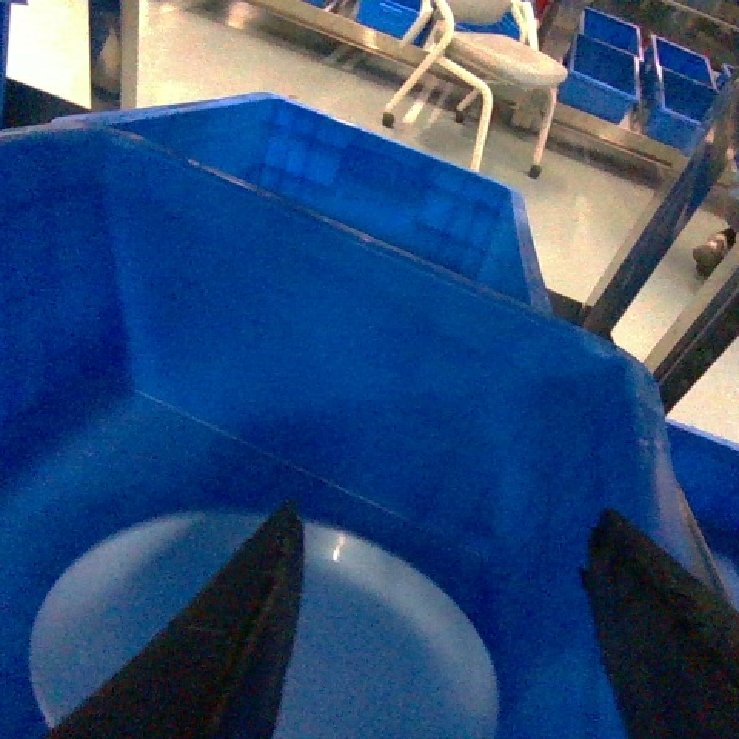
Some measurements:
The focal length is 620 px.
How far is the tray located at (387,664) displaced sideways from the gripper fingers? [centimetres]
Left by 1.2 cm
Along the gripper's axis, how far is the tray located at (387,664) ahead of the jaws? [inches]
4.8 in
